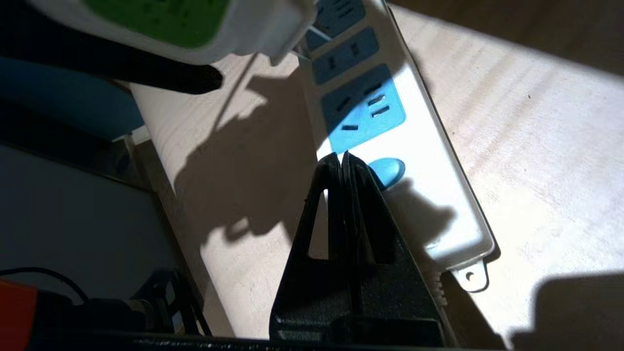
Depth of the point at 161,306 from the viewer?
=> 38.8 cm
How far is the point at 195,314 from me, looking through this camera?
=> 37.4 cm
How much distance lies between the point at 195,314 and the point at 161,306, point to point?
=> 5.1 cm
